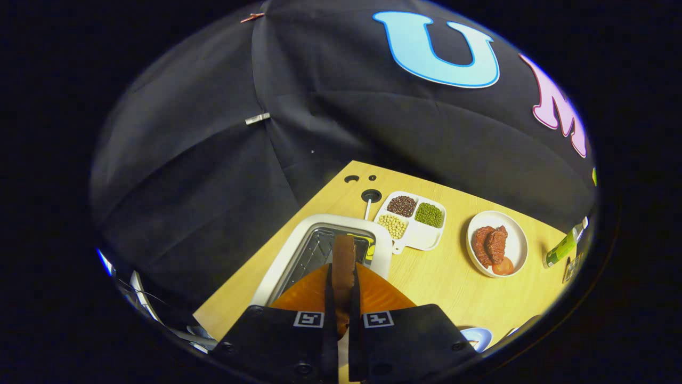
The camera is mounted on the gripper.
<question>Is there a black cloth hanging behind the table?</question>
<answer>Yes, a black cloth hangs behind the table.</answer>
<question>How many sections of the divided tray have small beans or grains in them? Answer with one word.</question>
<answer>Three</answer>
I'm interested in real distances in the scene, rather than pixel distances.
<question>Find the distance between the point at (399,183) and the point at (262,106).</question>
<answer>58.0 cm</answer>
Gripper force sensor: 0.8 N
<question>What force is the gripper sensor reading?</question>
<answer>0.8 N</answer>
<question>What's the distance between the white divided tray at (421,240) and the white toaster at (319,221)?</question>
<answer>22.9 cm</answer>
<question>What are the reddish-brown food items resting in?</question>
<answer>A white bowl</answer>
